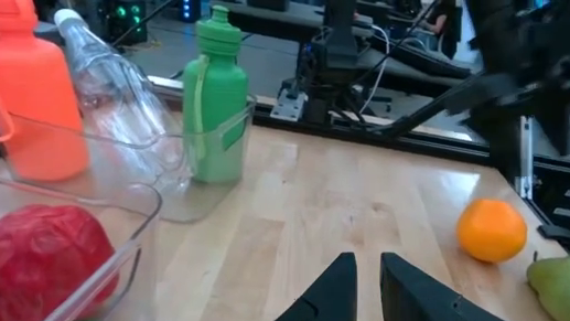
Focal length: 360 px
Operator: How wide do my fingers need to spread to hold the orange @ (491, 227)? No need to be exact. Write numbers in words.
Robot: seven centimetres
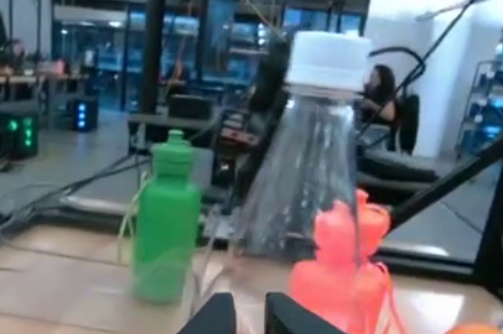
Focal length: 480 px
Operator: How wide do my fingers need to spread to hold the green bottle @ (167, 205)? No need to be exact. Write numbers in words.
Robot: seven centimetres
